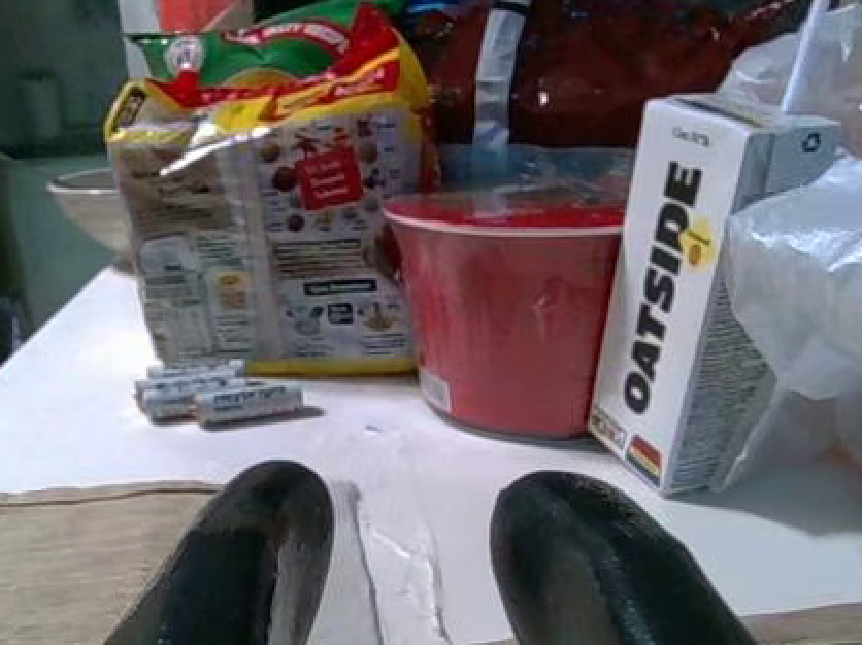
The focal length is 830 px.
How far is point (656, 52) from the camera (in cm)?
38.0
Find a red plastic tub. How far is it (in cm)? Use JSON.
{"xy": [506, 264], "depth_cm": 29.9}
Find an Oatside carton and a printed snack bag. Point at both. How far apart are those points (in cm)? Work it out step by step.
Oatside carton: at (679, 378), depth ≈ 26.6 cm
Printed snack bag: at (252, 188), depth ≈ 38.1 cm
Offset across the image ≈ 17.7 cm
Depth offset = 38.1 - 26.6 = 11.5 cm
Distance = √(offset across the image² + depth offset²) = √(17.7² + 11.5²) = 21.1 cm
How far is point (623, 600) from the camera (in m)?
0.071
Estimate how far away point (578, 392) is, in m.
0.317
